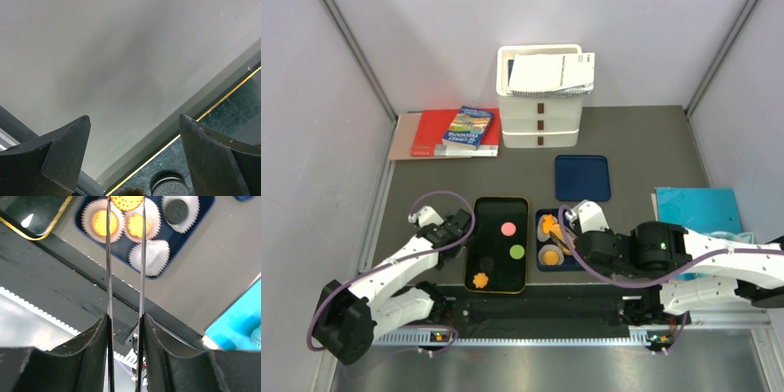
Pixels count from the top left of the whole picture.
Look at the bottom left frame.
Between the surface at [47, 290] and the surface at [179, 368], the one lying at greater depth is the surface at [47, 290].
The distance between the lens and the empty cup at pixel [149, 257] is 0.339 metres.
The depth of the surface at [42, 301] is 0.345 metres.
